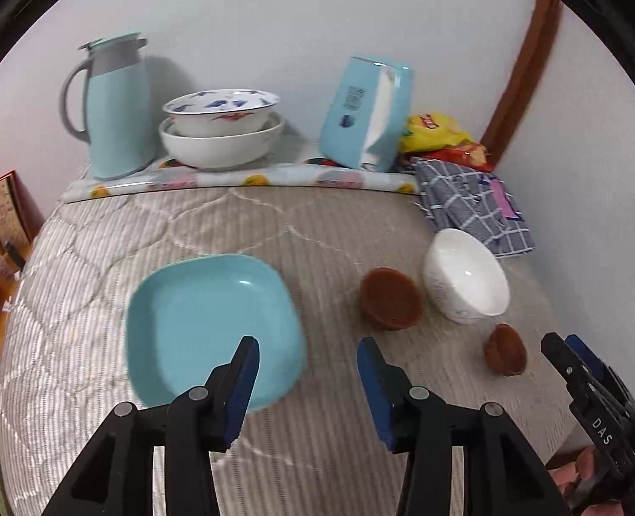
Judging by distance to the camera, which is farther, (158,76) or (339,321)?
(158,76)

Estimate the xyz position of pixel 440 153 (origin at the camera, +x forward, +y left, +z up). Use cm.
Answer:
(47.5, -25.7, 22.2)

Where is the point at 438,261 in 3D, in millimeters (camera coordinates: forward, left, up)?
(255, -127, -2)

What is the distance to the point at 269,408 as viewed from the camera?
0.19m

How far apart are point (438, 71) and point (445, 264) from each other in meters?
0.46

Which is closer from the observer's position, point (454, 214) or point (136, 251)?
point (136, 251)

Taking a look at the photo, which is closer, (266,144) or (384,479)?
(384,479)

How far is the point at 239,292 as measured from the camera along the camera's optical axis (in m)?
0.24

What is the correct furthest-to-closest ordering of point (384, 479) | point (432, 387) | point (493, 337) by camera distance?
1. point (493, 337)
2. point (432, 387)
3. point (384, 479)

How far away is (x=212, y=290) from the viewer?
0.23 metres

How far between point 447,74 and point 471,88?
88mm

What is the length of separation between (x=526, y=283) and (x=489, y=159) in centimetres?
41.0

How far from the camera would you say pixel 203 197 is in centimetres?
32.8

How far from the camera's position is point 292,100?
0.45m

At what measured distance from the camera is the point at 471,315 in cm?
23.6

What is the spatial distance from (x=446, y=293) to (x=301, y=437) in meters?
0.20

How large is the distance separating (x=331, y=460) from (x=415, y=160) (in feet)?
1.45

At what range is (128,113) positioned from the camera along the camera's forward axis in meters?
0.27

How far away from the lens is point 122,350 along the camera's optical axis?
0.19m

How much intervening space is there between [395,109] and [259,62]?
26.8 centimetres

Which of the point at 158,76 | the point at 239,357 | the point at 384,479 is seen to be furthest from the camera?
the point at 158,76

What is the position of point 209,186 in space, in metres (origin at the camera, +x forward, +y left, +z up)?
(0.344, 0.153, 0.104)

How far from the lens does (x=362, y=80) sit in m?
0.34
